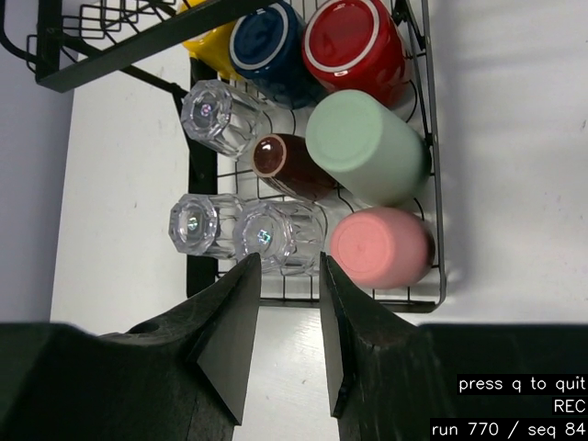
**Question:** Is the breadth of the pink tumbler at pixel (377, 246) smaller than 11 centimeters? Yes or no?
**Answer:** Yes.

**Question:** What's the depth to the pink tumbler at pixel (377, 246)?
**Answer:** It's roughly 26.2 centimeters from the lens.

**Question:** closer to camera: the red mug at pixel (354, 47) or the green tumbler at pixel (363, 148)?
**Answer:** The green tumbler is closer.

